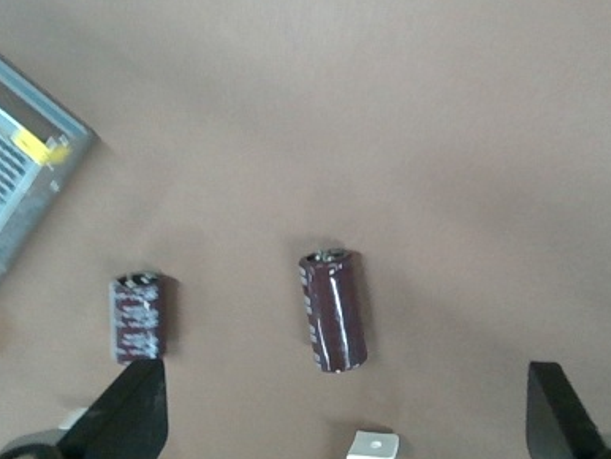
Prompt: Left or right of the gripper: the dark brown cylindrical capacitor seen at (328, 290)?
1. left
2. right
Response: 1. left

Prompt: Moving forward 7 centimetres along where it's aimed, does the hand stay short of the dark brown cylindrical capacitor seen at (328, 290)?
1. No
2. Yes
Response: 2. Yes

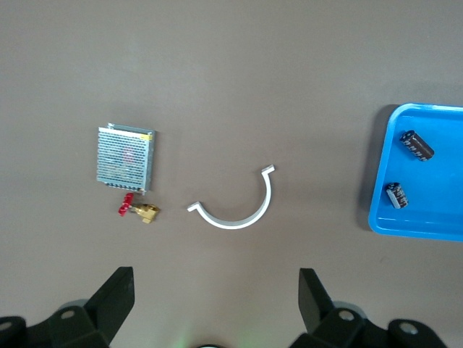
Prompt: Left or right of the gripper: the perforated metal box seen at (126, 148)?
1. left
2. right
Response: 1. left

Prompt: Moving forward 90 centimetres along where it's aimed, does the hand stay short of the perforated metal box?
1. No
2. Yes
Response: 1. No

